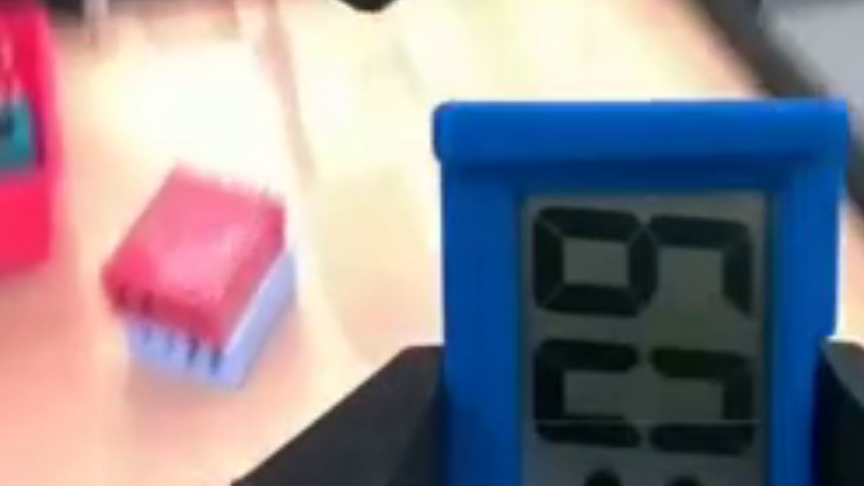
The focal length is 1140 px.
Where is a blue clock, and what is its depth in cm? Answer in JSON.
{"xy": [645, 211], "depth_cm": 10.0}
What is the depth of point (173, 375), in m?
0.43
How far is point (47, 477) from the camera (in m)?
0.39
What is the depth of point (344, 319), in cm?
45.7
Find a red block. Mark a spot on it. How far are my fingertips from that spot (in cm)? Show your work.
Where the fingertips would meet: pixel (643, 397), depth ≈ 10.9 cm
Red block: pixel (208, 239), depth ≈ 40.8 cm
Ahead = object depth − fingertip depth = 40.8 − 10.9 = 29.9 cm
Right of the fingertips ≈ -12.7 cm
Down from the fingertips ≈ -0.5 cm
Straight-line distance = √(ahead² + right² + down²) = √(29.9² + (-12.7)² + (-0.5)²) = 32.5 cm
